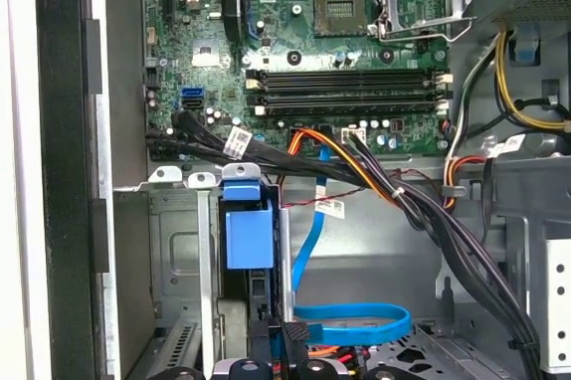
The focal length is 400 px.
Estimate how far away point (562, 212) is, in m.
0.21
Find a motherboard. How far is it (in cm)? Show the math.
Location: (265, 47)
Endpoints: (146, 51), (447, 51)
Apparent size = 447 - 146 = 301 px
True size ~ 24.4 cm
Distance = focal length * true size / apparent size = 400 * 24.4 / 301 = 32.4 cm
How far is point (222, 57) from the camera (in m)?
0.32
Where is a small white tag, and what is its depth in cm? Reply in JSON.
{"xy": [238, 139], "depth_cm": 24.8}
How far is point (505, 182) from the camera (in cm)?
25.2
